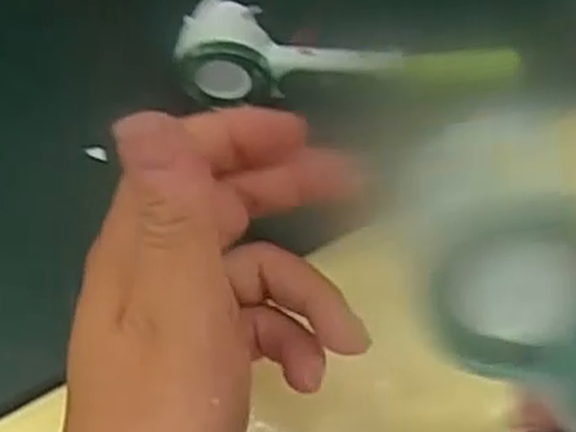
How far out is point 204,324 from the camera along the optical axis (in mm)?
225

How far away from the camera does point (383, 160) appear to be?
371mm

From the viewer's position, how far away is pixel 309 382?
27.3 centimetres

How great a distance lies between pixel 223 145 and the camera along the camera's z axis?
0.916 ft

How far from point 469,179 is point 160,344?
0.184m

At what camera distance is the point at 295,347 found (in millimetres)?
277

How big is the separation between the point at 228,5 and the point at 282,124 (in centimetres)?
9.7

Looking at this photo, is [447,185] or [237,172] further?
[447,185]

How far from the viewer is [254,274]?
0.291 metres

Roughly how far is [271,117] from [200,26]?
9.4 centimetres

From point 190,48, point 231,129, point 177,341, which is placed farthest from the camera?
point 190,48

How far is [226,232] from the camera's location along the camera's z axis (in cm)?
29.5

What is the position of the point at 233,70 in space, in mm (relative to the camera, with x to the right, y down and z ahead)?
(-22, -59, 365)

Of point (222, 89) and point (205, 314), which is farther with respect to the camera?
point (222, 89)

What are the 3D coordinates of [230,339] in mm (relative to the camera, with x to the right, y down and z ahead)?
(-16, 33, 234)

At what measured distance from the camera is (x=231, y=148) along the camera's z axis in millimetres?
281

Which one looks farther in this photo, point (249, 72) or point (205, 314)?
point (249, 72)

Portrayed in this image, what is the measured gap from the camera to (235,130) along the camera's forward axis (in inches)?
11.04

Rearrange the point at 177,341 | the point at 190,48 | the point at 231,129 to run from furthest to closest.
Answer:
the point at 190,48, the point at 231,129, the point at 177,341

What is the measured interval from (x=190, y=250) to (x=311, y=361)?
0.220 ft

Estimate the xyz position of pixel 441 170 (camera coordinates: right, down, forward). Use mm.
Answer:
(65, -19, 371)

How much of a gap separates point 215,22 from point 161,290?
0.166 metres

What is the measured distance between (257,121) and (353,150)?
3.85 inches
